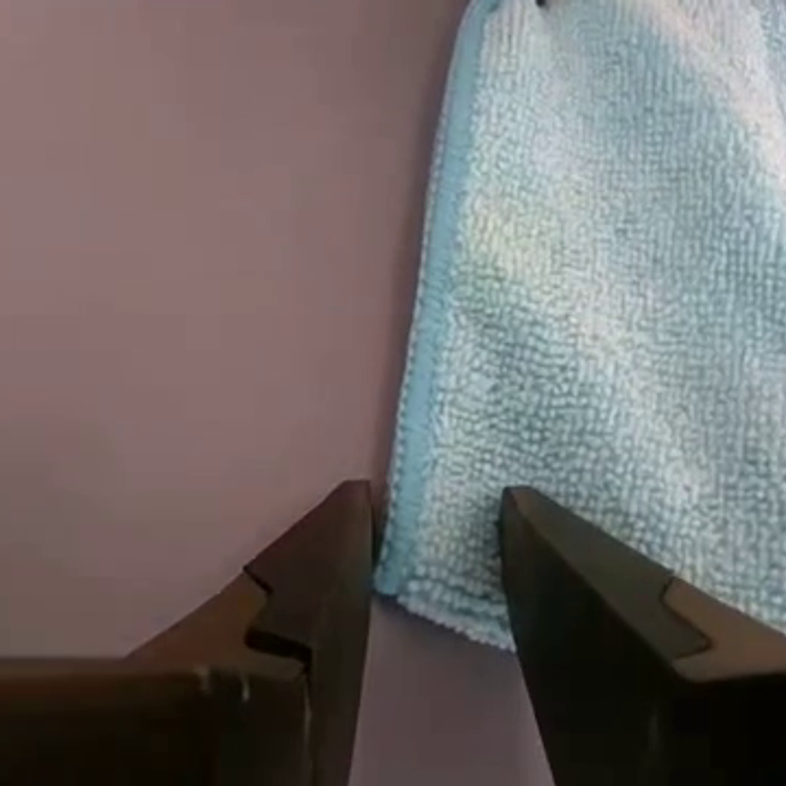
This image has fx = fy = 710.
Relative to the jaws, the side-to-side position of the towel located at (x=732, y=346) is 55mm right.
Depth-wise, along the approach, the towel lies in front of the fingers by 25mm.
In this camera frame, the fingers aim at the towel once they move up.
